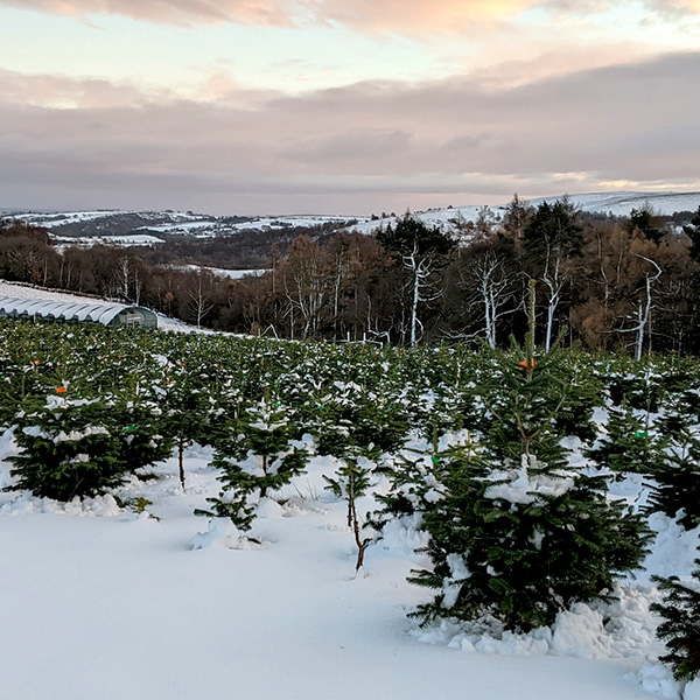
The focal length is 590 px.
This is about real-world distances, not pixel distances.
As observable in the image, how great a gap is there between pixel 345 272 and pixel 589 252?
56.8ft

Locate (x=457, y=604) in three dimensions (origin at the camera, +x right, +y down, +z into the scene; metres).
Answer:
(0.60, 1.41, 3.28)

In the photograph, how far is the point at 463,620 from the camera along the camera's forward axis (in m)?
3.49

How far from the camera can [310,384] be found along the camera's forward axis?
12.3m

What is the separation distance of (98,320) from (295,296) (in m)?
15.6

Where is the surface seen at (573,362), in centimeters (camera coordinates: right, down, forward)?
(519, 28, 1373)

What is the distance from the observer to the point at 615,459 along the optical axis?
5.94 meters

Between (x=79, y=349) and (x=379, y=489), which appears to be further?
(x=79, y=349)

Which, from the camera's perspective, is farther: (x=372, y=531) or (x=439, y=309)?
(x=439, y=309)

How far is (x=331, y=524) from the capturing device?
19.9 feet

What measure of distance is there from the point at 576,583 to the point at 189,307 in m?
58.4

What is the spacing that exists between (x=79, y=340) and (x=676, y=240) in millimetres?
36034

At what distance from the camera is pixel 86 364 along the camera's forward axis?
16.0m

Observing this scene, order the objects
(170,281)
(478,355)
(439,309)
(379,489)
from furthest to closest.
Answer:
(170,281) > (439,309) > (478,355) > (379,489)

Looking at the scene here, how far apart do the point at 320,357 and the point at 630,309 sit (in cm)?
2040

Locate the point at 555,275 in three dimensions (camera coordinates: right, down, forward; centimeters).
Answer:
(990, -356, 2844)

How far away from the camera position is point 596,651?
3.19m

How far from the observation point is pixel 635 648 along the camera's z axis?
3.26 metres

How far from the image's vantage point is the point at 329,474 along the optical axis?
26.8 ft

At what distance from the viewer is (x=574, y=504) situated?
3.11m

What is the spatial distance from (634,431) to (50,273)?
68.3 m

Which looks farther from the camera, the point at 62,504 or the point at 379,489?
the point at 379,489

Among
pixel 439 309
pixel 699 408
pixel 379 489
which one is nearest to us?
pixel 379 489
